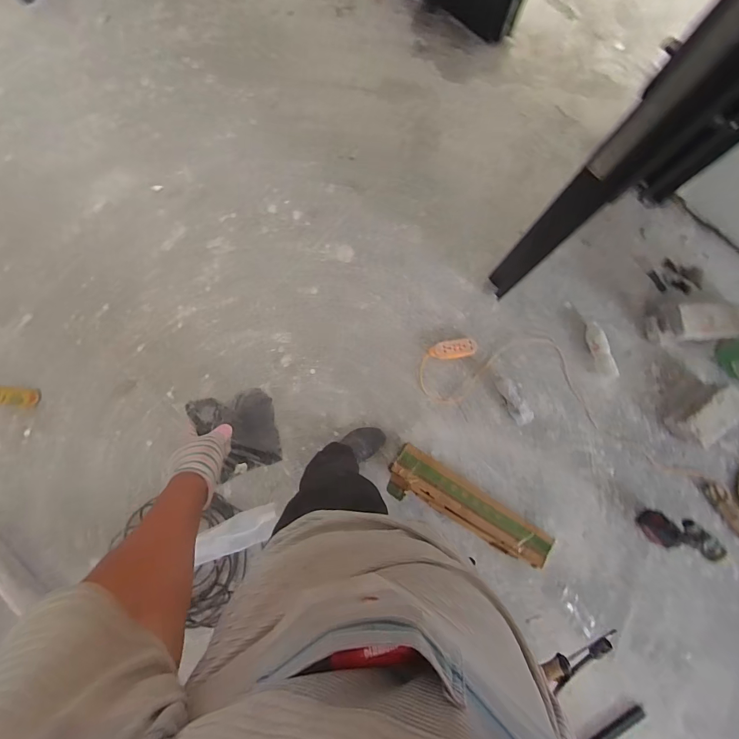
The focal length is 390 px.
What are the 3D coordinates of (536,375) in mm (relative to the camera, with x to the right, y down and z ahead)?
(639, 24, 1504)

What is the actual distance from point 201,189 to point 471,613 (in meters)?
1.698

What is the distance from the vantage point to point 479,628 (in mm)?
322

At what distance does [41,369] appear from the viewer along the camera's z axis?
57.05 inches

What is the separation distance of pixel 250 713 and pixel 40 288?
1.841 metres

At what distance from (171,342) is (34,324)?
1.705 ft

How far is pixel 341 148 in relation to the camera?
61.90 inches

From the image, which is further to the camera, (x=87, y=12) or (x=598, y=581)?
(x=87, y=12)

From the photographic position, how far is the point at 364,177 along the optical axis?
153.8cm

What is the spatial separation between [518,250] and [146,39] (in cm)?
178.1

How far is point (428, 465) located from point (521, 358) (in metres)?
0.555

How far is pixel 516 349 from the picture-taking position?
1511 millimetres

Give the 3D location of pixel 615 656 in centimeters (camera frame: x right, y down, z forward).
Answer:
(86.6, 100.9, 138.2)

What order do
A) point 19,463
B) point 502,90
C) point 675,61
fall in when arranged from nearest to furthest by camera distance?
1. point 675,61
2. point 19,463
3. point 502,90

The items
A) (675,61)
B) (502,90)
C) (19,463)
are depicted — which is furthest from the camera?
(502,90)

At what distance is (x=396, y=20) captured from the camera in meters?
1.693

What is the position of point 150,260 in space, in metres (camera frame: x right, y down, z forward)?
(-0.846, -0.421, 1.517)

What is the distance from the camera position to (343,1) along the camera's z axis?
1.706 m

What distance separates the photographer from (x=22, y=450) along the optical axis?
4.551 feet

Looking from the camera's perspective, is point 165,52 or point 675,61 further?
point 165,52

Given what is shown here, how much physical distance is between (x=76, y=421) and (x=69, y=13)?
1.709 metres

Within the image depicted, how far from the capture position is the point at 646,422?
1.487 metres

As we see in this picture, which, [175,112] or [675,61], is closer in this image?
[675,61]
